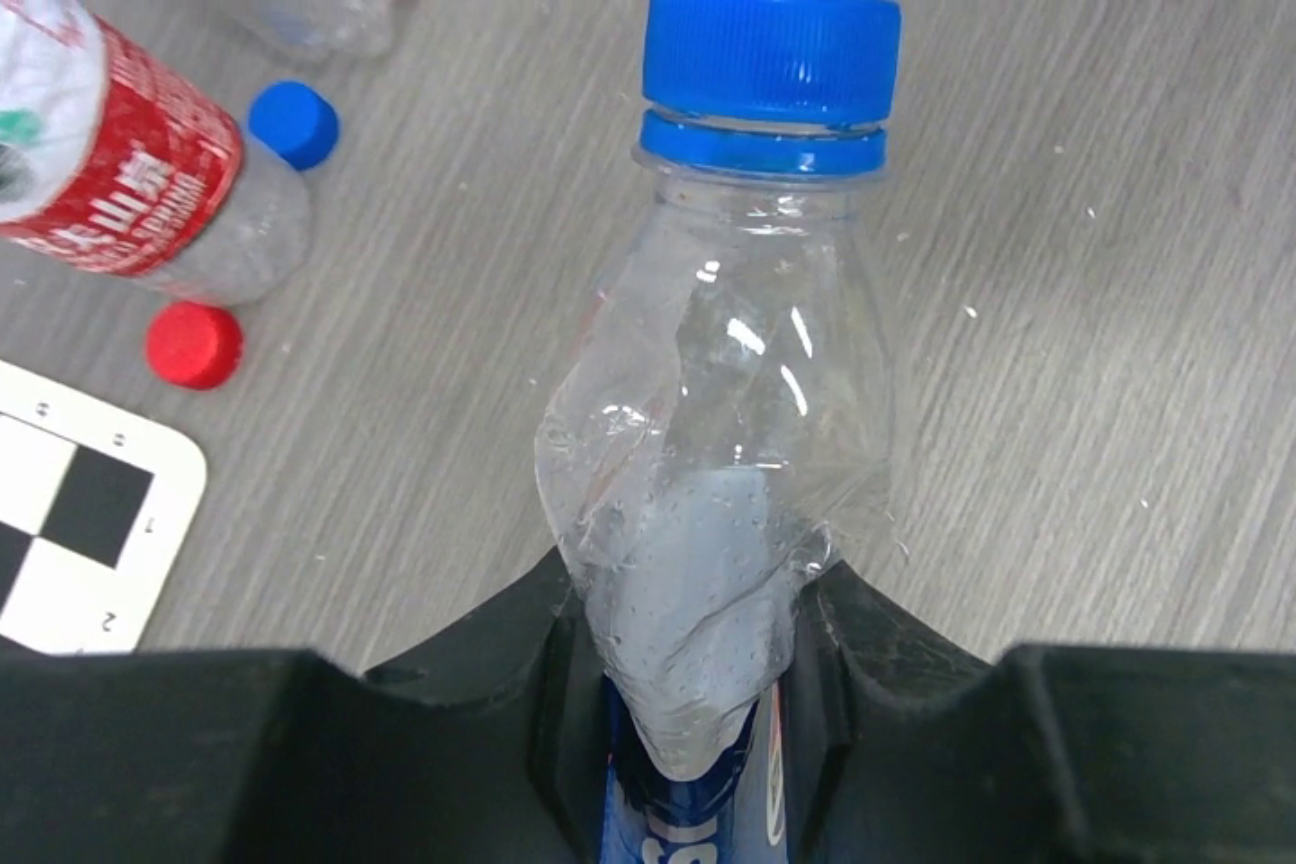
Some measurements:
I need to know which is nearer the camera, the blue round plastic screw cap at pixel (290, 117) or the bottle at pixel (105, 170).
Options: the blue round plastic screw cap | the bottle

the bottle

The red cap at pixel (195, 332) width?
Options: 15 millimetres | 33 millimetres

33 millimetres

